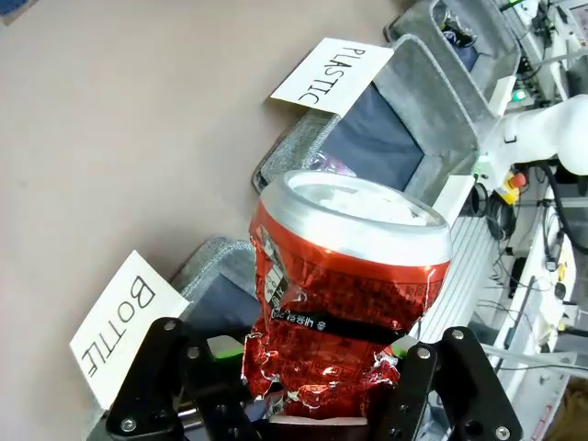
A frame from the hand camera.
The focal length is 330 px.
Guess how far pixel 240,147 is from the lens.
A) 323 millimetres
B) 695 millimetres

A

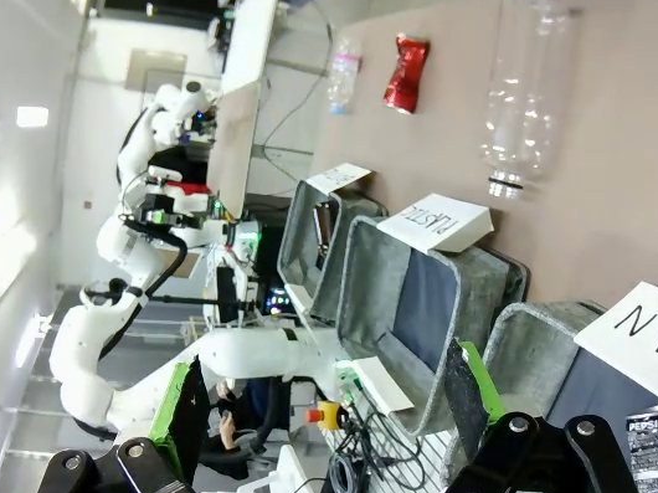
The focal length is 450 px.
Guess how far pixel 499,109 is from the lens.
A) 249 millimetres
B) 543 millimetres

B

